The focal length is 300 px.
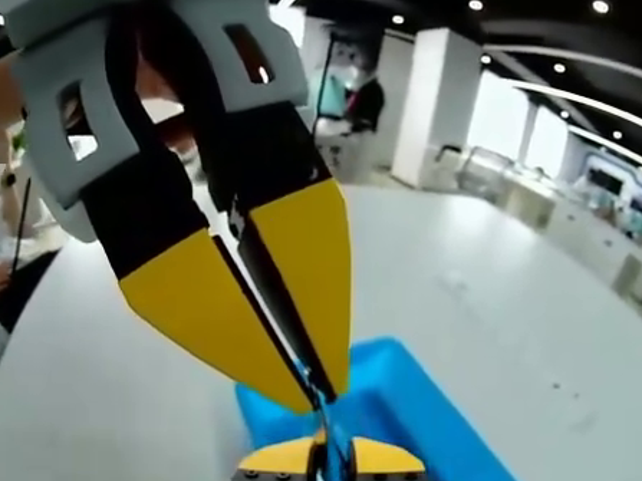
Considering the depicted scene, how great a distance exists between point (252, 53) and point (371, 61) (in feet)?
5.855

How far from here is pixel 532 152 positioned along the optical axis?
376.9cm

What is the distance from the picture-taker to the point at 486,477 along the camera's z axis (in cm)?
12.2

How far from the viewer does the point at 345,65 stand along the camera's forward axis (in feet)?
5.231

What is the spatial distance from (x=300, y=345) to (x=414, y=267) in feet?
1.284

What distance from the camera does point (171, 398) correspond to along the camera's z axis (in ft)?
0.652

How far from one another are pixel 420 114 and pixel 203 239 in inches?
144.18

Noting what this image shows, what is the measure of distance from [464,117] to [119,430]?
12.958 feet

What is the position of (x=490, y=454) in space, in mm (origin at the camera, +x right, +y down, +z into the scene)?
(103, 126, 126)

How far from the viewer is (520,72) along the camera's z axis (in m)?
3.130

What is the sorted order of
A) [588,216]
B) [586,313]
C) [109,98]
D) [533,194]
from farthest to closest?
[533,194] → [588,216] → [586,313] → [109,98]

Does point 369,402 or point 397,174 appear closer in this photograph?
point 369,402

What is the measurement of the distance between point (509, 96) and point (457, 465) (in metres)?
4.734

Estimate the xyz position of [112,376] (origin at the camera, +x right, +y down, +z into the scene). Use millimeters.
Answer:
(-189, 113, 202)

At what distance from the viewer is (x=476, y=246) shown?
57.2 centimetres

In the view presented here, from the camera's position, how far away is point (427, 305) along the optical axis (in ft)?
1.181

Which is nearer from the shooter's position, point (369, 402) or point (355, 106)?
point (369, 402)

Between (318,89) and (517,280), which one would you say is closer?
(517,280)

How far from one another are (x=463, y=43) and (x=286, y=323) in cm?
399.3

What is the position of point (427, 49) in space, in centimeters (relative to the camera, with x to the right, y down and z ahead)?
(122.7, -237.8, 297.0)

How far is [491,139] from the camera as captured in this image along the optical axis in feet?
11.706

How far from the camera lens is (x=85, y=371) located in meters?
0.197

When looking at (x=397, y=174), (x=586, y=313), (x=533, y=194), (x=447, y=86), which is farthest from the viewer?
(x=397, y=174)
